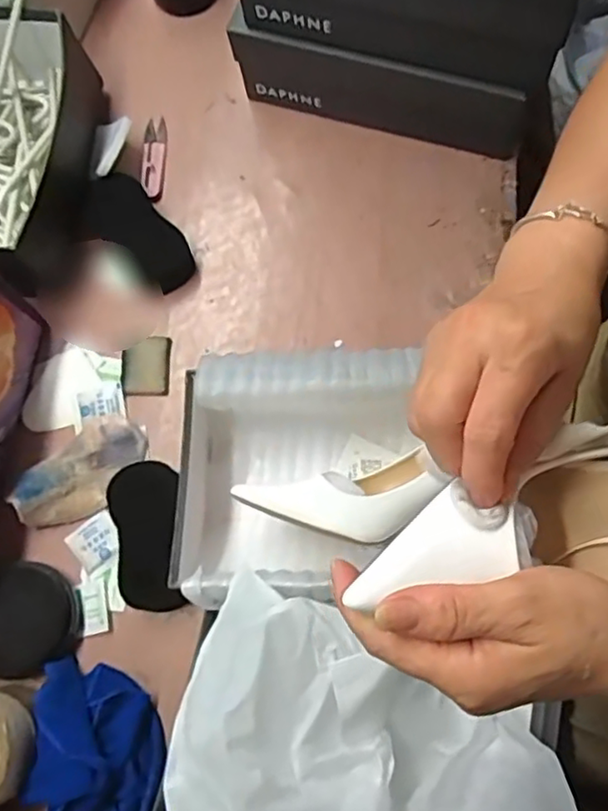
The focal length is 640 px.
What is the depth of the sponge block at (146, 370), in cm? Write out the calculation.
Edges: (150, 336), (150, 396)
Real size ≈ 6.0 cm
Size in pixels = 396 - 336 = 60 px
Depth = focal length · real size / size in pixels = 640 · 6.0 / 60 = 64.0 cm
